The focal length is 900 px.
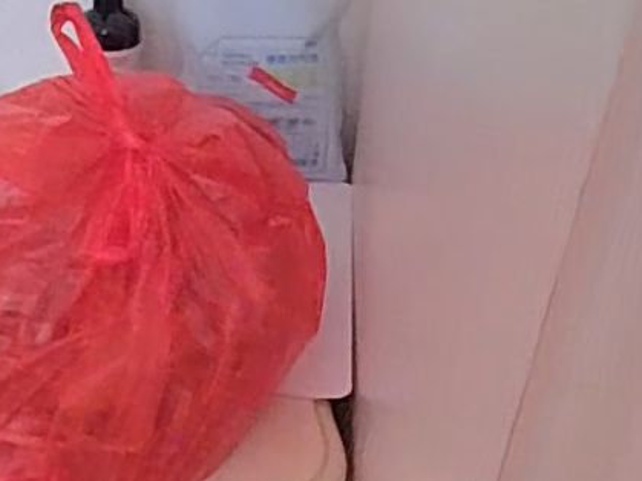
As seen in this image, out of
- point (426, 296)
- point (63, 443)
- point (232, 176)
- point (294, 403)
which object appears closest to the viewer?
point (63, 443)

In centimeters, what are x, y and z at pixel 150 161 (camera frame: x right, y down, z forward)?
(-10.3, -4.8, 53.6)

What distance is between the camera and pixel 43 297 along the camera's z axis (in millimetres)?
534

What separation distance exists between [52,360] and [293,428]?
163 millimetres

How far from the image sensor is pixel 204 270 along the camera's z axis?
1.699 ft

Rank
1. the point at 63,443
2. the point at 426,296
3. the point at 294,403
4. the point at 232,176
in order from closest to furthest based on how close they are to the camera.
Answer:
the point at 63,443 < the point at 232,176 < the point at 294,403 < the point at 426,296

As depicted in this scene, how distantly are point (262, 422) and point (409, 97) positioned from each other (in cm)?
29.7

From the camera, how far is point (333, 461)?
0.566 m

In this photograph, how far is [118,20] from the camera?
0.763m

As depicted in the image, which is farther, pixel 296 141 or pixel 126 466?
pixel 296 141

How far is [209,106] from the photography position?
57.3 centimetres

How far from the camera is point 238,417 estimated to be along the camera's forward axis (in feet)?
1.755

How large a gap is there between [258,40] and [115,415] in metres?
0.385

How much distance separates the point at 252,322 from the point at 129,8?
0.383m

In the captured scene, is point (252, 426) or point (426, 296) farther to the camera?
point (426, 296)

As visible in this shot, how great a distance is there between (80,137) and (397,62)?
299mm

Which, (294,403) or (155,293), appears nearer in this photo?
(155,293)

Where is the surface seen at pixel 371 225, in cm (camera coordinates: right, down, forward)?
(4.1, -1.2, 75.3)

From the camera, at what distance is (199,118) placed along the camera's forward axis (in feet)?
1.847

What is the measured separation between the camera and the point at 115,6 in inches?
29.75

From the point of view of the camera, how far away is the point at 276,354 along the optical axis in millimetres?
541

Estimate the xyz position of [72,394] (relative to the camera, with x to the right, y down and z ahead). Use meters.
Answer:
(-0.135, 0.084, 0.483)

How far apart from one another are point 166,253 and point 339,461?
173 mm
